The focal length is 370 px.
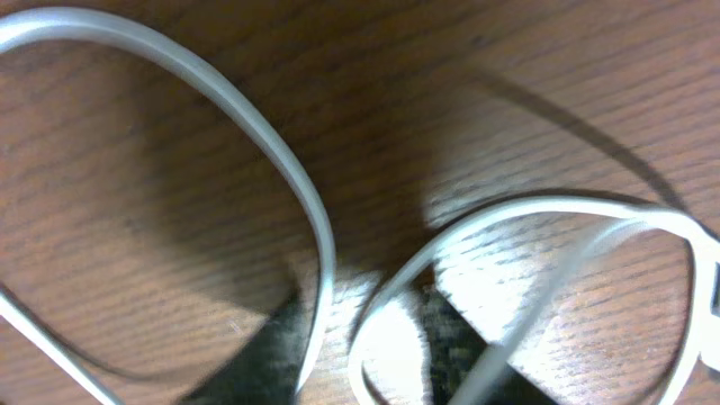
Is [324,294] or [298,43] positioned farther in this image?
[324,294]

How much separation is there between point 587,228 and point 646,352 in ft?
0.159

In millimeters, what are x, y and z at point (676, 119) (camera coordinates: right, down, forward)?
(68, -17, 76)

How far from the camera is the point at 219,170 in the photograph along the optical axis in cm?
8.2

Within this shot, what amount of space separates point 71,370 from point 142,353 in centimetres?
2.3

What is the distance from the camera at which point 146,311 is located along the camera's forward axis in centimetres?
9.9

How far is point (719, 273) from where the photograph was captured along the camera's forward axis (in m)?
0.092

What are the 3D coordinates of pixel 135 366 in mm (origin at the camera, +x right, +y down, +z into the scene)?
(-66, 49, 107)

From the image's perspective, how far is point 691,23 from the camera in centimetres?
6.9

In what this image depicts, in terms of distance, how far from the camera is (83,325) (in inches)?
3.98

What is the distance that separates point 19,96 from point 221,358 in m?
0.080

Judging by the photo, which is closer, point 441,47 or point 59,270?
point 441,47

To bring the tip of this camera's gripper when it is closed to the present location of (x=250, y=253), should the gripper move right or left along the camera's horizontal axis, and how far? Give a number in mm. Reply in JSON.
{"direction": "left", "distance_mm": 26}

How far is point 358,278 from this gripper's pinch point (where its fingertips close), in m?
0.015

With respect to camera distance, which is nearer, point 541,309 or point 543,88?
point 543,88

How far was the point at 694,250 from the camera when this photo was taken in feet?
0.293

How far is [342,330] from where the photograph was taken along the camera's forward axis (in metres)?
0.101

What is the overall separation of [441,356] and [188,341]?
2.78 inches

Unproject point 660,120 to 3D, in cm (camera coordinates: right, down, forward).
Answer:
(6.4, -1.7, 7.6)

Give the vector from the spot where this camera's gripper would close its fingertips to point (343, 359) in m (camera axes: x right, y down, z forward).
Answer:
(-0.004, 0.011, 0.011)

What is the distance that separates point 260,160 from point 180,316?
0.052 meters

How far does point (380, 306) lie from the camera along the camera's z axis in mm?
97

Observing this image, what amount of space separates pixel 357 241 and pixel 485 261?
0.107ft

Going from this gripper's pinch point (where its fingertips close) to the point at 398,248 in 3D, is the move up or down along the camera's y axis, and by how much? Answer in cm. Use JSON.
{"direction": "up", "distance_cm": 2.3}

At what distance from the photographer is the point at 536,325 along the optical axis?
0.327ft
